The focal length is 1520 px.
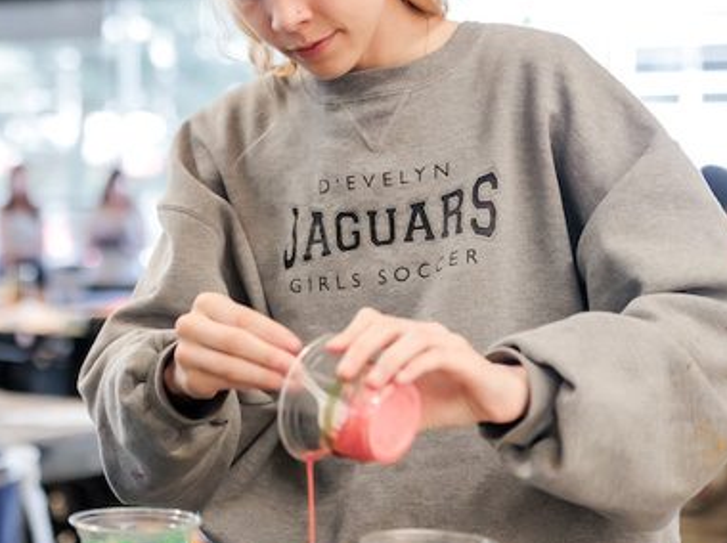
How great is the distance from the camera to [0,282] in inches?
346

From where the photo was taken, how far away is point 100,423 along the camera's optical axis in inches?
55.5

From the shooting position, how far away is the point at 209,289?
4.73 ft

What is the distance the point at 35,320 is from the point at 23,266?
1.51 meters

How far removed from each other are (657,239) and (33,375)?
4.84m

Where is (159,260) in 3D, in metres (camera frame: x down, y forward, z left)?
(-0.01, 1.50, 0.20)

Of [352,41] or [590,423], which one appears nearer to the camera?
[590,423]

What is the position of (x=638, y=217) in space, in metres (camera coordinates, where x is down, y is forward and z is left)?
(-0.05, 1.29, -0.23)

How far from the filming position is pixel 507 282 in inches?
53.5

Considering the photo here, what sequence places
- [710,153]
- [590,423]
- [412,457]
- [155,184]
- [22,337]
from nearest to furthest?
[590,423] → [412,457] → [22,337] → [710,153] → [155,184]

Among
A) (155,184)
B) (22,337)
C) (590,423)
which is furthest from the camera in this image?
(155,184)

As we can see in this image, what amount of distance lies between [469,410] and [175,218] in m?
0.47

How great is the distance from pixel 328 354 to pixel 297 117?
479 millimetres

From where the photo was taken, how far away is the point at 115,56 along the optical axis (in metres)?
10.2

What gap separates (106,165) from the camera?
10262 mm

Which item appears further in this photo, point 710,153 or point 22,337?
point 710,153

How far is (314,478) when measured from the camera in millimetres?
1412

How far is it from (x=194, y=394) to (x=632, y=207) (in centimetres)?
41

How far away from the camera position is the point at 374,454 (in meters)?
1.07

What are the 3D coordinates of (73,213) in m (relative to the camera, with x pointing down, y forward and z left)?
(-0.40, 10.31, 1.96)

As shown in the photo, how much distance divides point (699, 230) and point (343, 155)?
36cm

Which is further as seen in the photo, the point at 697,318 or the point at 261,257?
the point at 261,257

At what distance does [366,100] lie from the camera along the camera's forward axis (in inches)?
57.4
